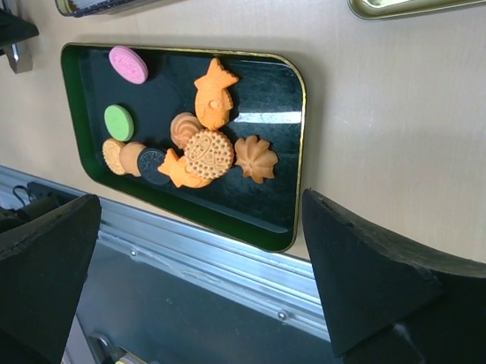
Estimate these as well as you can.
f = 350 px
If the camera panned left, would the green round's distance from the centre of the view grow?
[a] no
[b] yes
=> [a]
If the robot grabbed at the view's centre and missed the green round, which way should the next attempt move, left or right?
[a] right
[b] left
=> [b]
